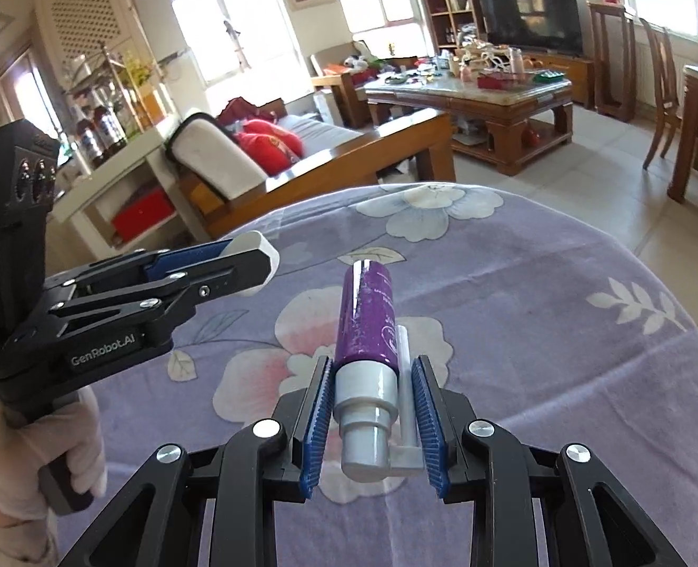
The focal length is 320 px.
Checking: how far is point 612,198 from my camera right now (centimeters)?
116.7 cm
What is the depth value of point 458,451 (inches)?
2.7 in
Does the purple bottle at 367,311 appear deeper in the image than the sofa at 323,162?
no
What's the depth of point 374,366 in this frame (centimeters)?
10.5 cm
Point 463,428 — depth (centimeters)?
7.5 cm
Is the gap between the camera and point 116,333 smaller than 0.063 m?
no
